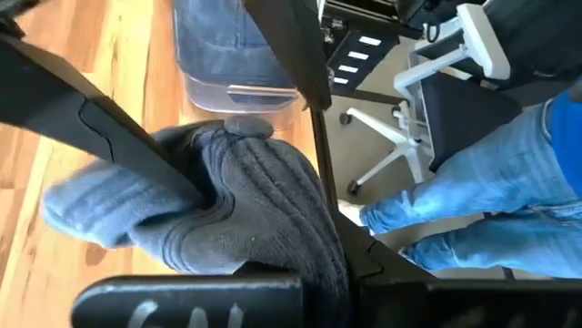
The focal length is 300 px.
Query: From the camera's point of view, which is nearer: point column 220, row 109 or point column 379, row 197?
Result: point column 220, row 109
Query: I need to know which is nearer the camera, point column 551, row 240 or point column 249, row 19.
Result: point column 249, row 19
Query: I'm checking: point column 182, row 39 further than 31 inches from the camera?
Result: no
Query: Depth estimate for point column 53, row 148, please. Give it in inches. Number only.
Result: 11.7
Query: Judging from the image, how far is point column 182, row 39 from point column 43, row 226, in inches? Number only.
Result: 9.0
Query: For this image, is point column 43, row 226 less than 22 inches away from the camera?
Result: yes
